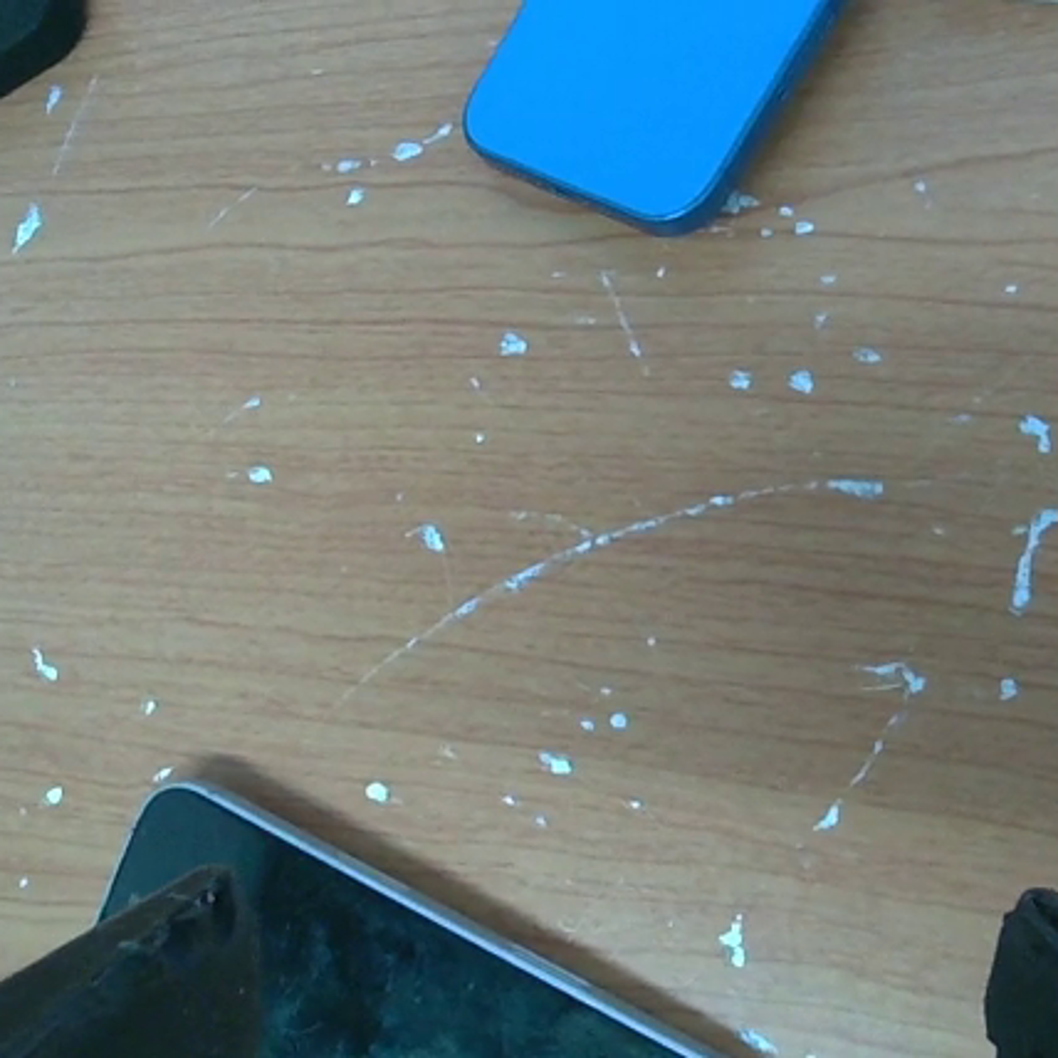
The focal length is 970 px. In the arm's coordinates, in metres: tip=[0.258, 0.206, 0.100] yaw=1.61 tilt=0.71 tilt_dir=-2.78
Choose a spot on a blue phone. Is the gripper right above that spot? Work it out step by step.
Blue phone: at (634, 110)
Spot straight below the gripper: (760, 848)
Error right in the picture ≈ -0.018 m
Error up in the picture ≈ 0.148 m
Picture right, in the arm's axes = (cos(yaw), sin(yaw)) = (cos(1.61), sin(1.61)) = (-0.039, 0.999)
Picture up, in the arm's axes = (-sin(yaw), cos(yaw)) = (-0.999, -0.039)
Move = error right × picture right + error up × picture up = -0.018 × (-0.039, 0.999) + 0.148 × (-0.999, -0.039) = (-0.147, -0.024) m
New position = tip + move = (0.258, 0.206) + (-0.147, -0.024) = (0.111, 0.182) m
Distance to move = √((-0.147)² + (-0.024)²) = 0.149 m
Lined up (within 0.02 m)? 0.149 ≥ 0.02, so no
